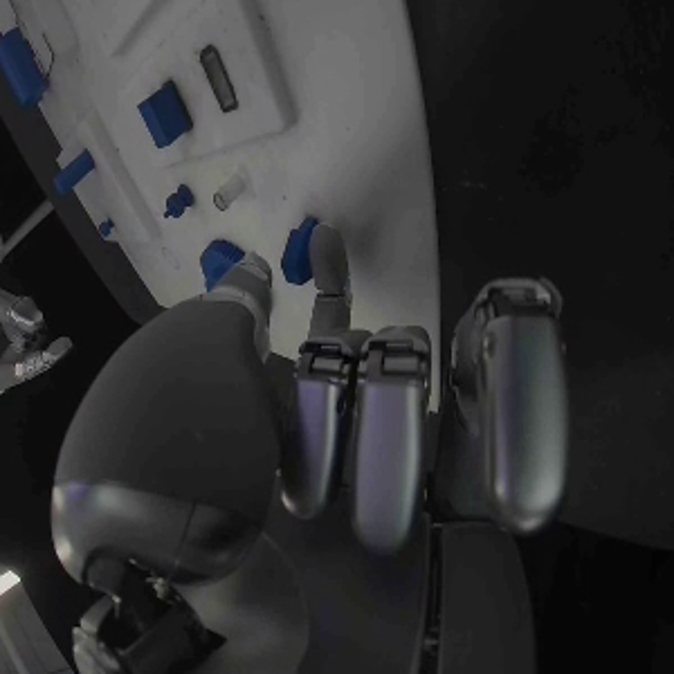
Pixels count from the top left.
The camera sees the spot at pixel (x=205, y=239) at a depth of two hundred twelve millimetres.
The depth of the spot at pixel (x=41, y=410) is nine hundred fifty-two millimetres.
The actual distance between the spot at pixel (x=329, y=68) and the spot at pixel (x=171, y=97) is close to eighty-one millimetres.
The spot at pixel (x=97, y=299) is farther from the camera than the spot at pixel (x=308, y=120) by one thousand two hundred six millimetres.
